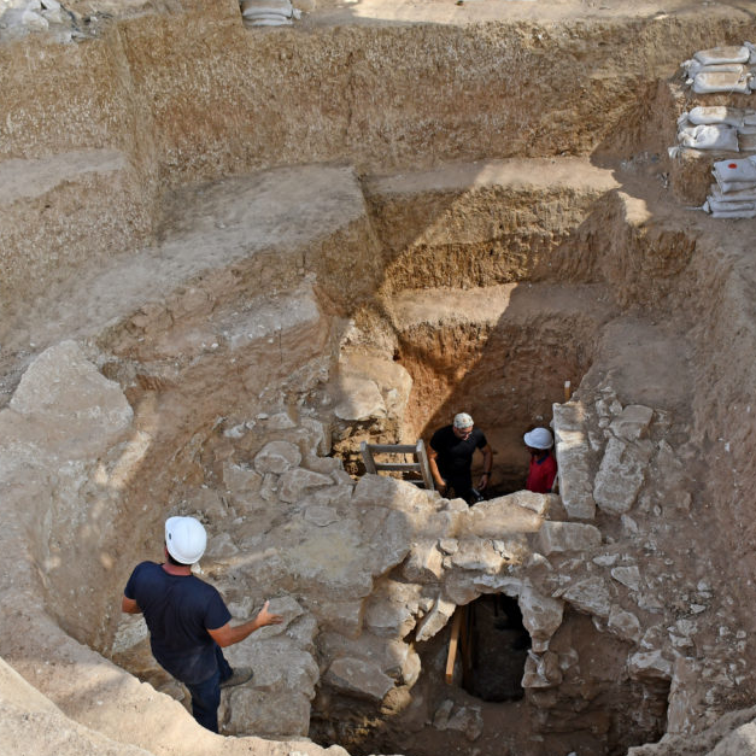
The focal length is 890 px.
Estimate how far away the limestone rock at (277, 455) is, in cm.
691.8
